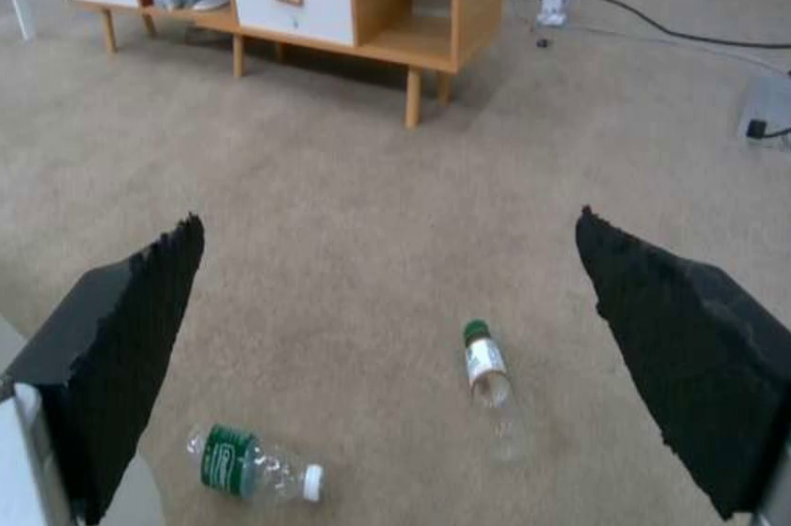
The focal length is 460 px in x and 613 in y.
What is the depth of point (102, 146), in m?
1.351
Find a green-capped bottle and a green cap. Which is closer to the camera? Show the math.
Green-capped bottle: pixel (240, 466), depth: about 56.0 cm
Green cap: pixel (475, 330), depth: about 68.1 cm
Depths: 56.0 < 68.1
Answer: green-capped bottle
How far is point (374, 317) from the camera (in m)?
0.792
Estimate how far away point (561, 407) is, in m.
0.644
